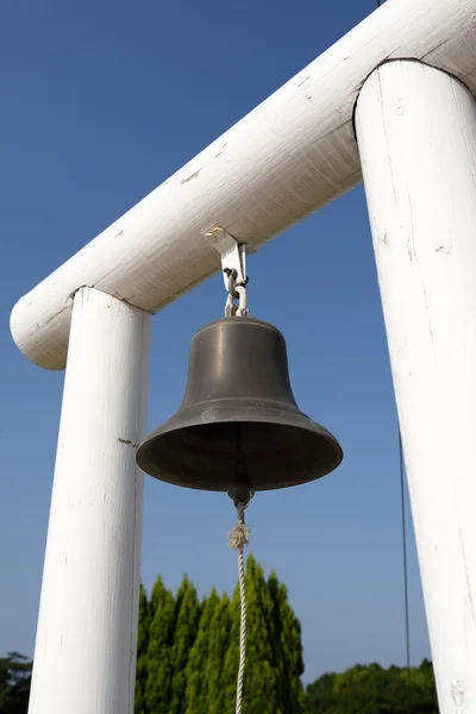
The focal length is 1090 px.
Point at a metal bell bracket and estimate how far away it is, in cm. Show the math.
Position in the image: (231, 269)
Edges: (220, 226), (242, 317)
Span in pixels = sqrt((242 - 220)^2 + (317 - 226)^2) = 94 px
True span: about 14.5 cm
Depth = focal length * true span / span in pixels = 1090 * 14.5 / 94 = 168.1 cm
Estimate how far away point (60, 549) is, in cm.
169.2
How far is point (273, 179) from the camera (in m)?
1.631
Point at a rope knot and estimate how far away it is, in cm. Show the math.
Position in the image: (239, 531)
Edges: (238, 550), (242, 502)
Span in pixels = sqrt((242 - 238)^2 + (550 - 502)^2) = 48 px
True span: about 6.6 cm
Depth = focal length * true span / span in pixels = 1090 * 6.6 / 48 = 149.9 cm
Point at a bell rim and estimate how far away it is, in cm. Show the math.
Position in the image: (239, 417)
Edges: (144, 438), (330, 433)
Span in pixels = sqrt((330 - 144)^2 + (438 - 433)^2) = 186 px
True span: about 25.8 cm
Depth = focal length * true span / span in pixels = 1090 * 25.8 / 186 = 151.2 cm
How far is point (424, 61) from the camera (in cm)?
146.5
